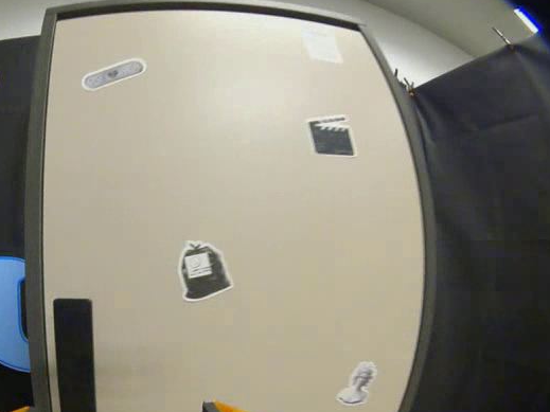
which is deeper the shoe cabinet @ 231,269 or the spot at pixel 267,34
The spot at pixel 267,34.
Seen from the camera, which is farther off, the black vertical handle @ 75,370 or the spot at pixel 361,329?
The spot at pixel 361,329.
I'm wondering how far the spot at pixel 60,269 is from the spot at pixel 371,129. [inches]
12.9 inches.
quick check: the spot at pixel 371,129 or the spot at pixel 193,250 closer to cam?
The spot at pixel 193,250.
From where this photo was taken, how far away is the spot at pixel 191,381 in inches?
9.6 inches.
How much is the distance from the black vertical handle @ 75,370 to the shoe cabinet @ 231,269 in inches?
6.4 inches.
